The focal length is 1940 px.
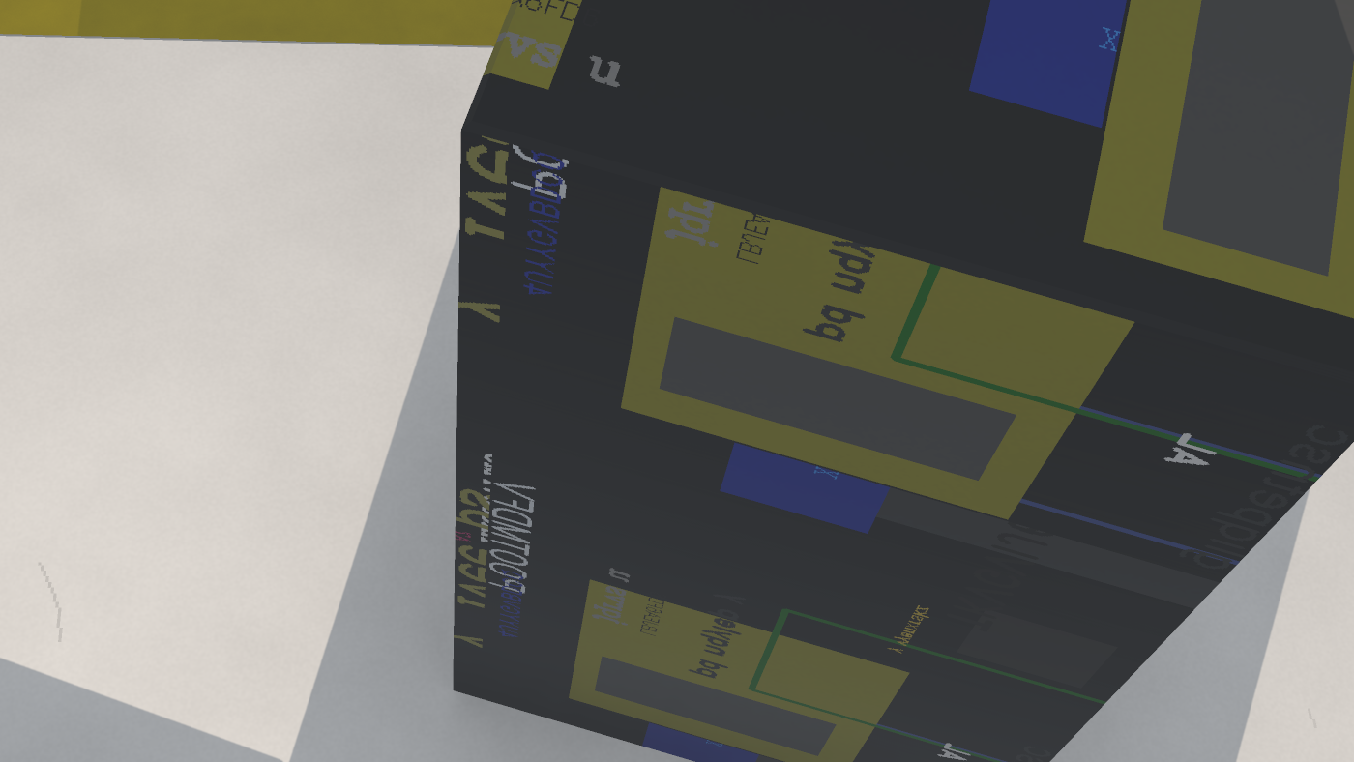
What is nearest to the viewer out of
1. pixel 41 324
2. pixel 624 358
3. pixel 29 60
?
pixel 624 358

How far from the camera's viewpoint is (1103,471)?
20.7 centimetres

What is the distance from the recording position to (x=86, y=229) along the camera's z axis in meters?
0.364

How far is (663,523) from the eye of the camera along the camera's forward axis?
248 mm

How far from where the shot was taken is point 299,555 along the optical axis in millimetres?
338

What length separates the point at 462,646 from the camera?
1.012 feet

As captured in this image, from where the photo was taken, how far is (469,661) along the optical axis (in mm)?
314

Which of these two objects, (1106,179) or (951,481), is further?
(951,481)

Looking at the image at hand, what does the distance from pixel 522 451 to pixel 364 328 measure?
0.417 feet

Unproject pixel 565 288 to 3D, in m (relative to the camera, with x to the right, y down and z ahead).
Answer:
(-0.012, -0.010, 0.204)

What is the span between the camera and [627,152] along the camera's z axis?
0.184 meters

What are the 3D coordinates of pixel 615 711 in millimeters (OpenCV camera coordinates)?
(-10, 54, 316)

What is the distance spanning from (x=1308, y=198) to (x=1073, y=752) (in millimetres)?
168

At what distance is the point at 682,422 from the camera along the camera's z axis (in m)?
0.223

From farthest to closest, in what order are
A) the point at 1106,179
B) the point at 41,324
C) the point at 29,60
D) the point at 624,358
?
the point at 29,60, the point at 41,324, the point at 624,358, the point at 1106,179

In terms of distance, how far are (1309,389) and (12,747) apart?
0.223m

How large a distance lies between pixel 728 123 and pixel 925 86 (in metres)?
0.020

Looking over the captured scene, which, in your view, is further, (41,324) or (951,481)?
(41,324)

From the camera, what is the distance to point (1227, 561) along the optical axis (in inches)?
8.56

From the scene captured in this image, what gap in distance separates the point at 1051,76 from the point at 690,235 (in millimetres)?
40

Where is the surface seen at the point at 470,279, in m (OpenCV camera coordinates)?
(-0.022, -0.011, 0.208)

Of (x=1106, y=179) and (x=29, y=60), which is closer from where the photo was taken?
(x=1106, y=179)

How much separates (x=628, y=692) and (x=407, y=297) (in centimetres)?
9.7
